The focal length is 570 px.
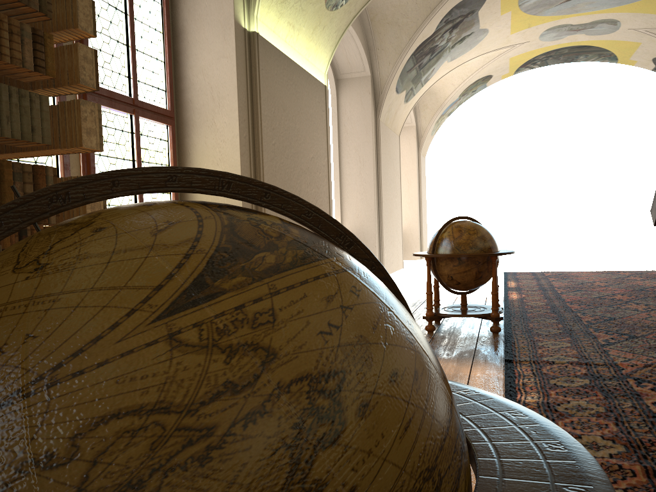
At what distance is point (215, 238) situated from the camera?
71cm

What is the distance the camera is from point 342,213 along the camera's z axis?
15019 millimetres

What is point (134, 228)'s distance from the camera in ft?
2.35

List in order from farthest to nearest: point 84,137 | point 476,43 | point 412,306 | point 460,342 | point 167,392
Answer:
point 476,43 → point 412,306 → point 460,342 → point 84,137 → point 167,392

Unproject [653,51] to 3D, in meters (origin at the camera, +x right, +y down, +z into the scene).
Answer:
(11.17, -7.07, 19.51)

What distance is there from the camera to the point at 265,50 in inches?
308

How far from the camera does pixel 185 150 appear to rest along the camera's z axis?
24.4 ft

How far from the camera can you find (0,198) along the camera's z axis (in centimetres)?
264

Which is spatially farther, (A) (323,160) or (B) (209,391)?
(A) (323,160)

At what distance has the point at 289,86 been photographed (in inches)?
343

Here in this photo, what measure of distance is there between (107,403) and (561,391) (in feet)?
14.4

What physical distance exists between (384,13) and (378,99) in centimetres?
216

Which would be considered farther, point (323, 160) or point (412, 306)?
point (323, 160)

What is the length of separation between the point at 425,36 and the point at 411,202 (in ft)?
28.6

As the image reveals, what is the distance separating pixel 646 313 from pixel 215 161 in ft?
20.2

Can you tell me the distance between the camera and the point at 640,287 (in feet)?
35.0

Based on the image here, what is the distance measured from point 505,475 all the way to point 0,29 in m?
2.91

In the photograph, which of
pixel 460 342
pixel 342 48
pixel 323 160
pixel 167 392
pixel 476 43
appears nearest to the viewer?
pixel 167 392

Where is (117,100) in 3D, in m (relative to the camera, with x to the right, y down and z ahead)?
(-2.31, -1.73, 6.25)

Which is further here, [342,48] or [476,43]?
[476,43]

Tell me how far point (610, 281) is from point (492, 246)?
6379 mm

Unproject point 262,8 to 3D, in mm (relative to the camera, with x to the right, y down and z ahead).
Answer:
(-883, -3354, 7641)

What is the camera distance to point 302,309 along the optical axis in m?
0.66
